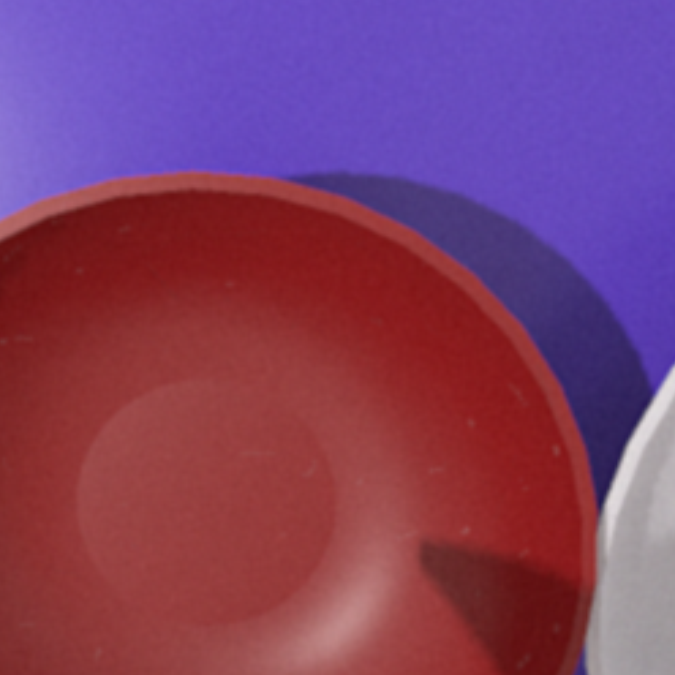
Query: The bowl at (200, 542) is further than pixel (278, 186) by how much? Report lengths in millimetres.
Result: Around 59 mm, I think.
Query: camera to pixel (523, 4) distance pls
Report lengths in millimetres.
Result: 238 mm or so.
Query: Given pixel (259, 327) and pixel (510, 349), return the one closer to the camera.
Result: Pretty sure it's pixel (510, 349).
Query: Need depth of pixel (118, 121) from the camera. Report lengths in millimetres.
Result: Roughly 232 mm.
